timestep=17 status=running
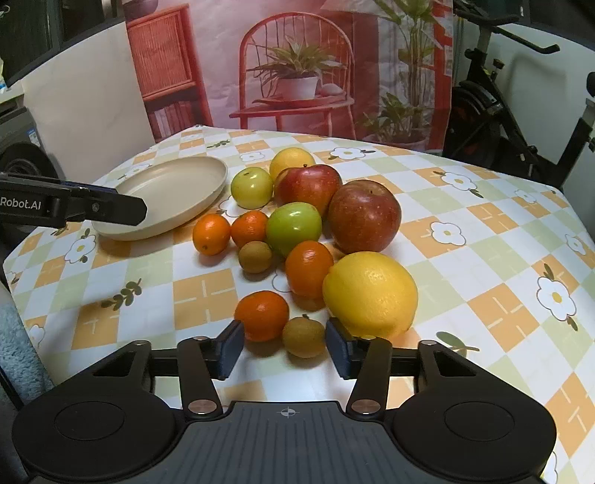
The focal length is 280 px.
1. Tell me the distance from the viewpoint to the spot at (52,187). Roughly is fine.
4 inches.
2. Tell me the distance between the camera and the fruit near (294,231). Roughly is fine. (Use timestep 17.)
9 inches.
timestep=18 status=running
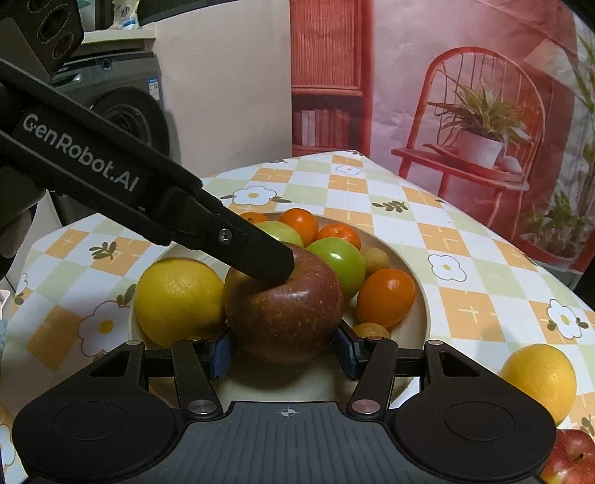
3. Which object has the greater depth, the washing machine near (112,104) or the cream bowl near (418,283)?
The washing machine.
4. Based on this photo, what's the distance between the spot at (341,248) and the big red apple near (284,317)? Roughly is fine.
3 inches.
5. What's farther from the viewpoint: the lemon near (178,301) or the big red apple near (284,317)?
The lemon.
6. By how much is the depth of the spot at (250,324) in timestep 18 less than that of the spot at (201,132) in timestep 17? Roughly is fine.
19 inches.
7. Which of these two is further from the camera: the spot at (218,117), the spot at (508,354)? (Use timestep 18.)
The spot at (218,117).
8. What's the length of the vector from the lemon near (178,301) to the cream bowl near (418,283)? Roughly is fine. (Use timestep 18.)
6 inches.
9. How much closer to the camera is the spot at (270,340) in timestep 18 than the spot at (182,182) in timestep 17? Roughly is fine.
10 inches.
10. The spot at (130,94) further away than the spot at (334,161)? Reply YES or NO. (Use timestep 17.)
YES.
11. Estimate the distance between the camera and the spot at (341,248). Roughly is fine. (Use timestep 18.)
7 inches.
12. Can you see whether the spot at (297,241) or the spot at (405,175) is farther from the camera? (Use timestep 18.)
The spot at (405,175).
